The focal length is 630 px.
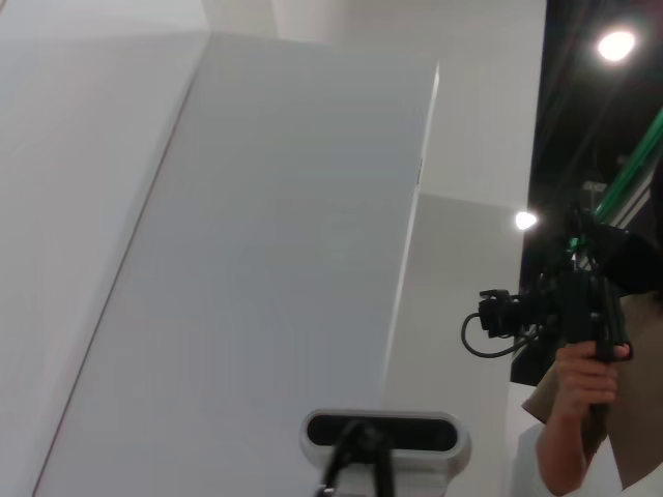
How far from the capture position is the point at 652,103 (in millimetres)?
3458

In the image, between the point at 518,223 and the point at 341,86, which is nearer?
the point at 341,86

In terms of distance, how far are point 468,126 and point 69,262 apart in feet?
6.62

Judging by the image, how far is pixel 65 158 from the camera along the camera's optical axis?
0.71 m

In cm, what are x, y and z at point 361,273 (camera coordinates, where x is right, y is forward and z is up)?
(4.8, 83.7, -3.0)

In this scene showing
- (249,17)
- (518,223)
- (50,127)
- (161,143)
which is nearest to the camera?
(50,127)

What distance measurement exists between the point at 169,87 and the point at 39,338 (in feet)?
1.39

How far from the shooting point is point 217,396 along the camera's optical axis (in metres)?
0.76

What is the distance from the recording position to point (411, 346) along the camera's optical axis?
6.734 feet

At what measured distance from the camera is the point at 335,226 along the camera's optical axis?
2.876 feet

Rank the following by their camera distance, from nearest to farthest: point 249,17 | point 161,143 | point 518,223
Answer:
point 161,143 < point 249,17 < point 518,223

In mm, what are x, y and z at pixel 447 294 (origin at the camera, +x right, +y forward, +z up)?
(413, 2130, -146)

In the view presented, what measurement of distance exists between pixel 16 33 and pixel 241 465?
50.5 centimetres

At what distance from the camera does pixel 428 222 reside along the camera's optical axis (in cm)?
227.6

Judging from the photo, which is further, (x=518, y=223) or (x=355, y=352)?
(x=518, y=223)

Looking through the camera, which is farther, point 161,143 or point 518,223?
point 518,223

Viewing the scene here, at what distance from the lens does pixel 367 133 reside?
0.96 meters

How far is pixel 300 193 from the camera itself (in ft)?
2.97

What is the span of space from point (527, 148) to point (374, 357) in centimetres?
187.1

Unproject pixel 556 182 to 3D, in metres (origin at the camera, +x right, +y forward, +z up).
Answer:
(1.526, 4.178, 0.452)

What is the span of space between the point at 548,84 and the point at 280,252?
3450 mm

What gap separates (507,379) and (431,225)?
60.2cm

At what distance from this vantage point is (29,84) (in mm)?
630
